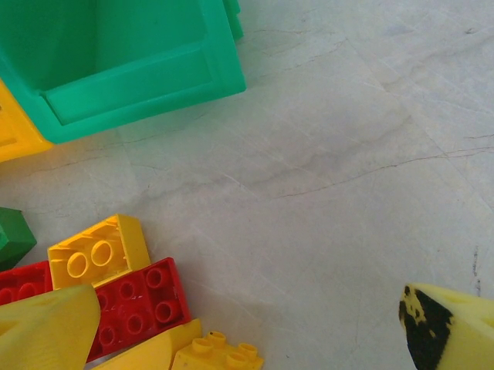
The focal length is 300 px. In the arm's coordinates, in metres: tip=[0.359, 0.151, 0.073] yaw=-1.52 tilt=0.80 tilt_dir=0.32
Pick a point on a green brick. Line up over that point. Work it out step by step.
Green brick: at (18, 240)
Spot straight below the gripper: (280, 292)
Error right in the image: about -0.164 m
Error up in the image: about 0.030 m
Image right, in the arm's axes = (cos(yaw), sin(yaw)) = (cos(-1.52), sin(-1.52)) = (0.051, -0.999)
Image up, in the arm's axes = (-sin(yaw), cos(yaw)) = (0.999, 0.051)
Move = error right * image right + error up * image up = -0.164 * (0.051, -0.999) + 0.030 * (0.999, 0.051) = (0.022, 0.165) m
Target = tip + move = (0.359, 0.151) + (0.022, 0.165) = (0.381, 0.316) m
Length of the move = sqrt(0.022^2 + 0.165^2) = 0.166 m
Lined up before moving (within 0.02 m)? 0.166 >= 0.02, so no
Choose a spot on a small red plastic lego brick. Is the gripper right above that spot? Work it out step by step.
Small red plastic lego brick: at (143, 304)
Spot straight below the gripper: (280, 292)
Error right in the image: about -0.064 m
Error up in the image: about -0.005 m
Image right, in the arm's axes = (cos(yaw), sin(yaw)) = (cos(-1.52), sin(-1.52)) = (0.051, -0.999)
Image up, in the arm's axes = (-sin(yaw), cos(yaw)) = (0.999, 0.051)
Move = error right * image right + error up * image up = -0.064 * (0.051, -0.999) + (-0.005) * (0.999, 0.051) = (-0.008, 0.064) m
Target = tip + move = (0.359, 0.151) + (-0.008, 0.064) = (0.351, 0.215) m
Length of the move = sqrt((-0.008)^2 + 0.064^2) = 0.064 m
Lined up (within 0.02 m)? 0.064 >= 0.02, so no
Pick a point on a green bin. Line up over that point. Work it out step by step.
Green bin: at (89, 67)
Spot straight below the gripper: (280, 292)
Error right in the image: about -0.126 m
Error up in the image: about 0.149 m
Image right, in the arm's axes = (cos(yaw), sin(yaw)) = (cos(-1.52), sin(-1.52)) = (0.051, -0.999)
Image up, in the arm's axes = (-sin(yaw), cos(yaw)) = (0.999, 0.051)
Move = error right * image right + error up * image up = -0.126 * (0.051, -0.999) + 0.149 * (0.999, 0.051) = (0.142, 0.133) m
Target = tip + move = (0.359, 0.151) + (0.142, 0.133) = (0.501, 0.284) m
Length of the move = sqrt(0.142^2 + 0.133^2) = 0.195 m
Lined up before moving (within 0.02 m)? 0.195 >= 0.02, so no
